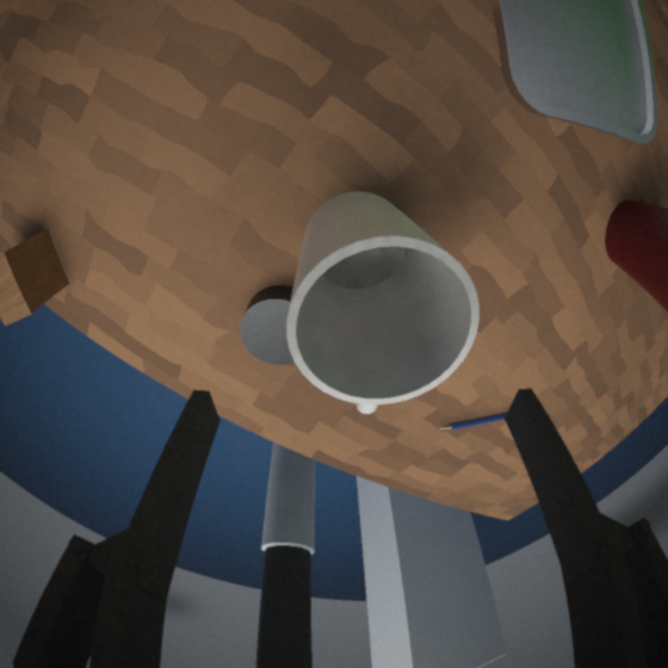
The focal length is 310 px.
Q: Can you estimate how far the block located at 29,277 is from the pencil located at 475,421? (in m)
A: 0.40
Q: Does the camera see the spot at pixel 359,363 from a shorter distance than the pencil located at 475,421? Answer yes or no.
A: Yes.
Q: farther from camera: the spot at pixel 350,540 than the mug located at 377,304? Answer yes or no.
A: Yes.
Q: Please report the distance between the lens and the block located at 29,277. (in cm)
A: 15
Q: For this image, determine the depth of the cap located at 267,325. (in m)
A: 0.19
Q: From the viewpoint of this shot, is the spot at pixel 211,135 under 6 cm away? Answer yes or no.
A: No.
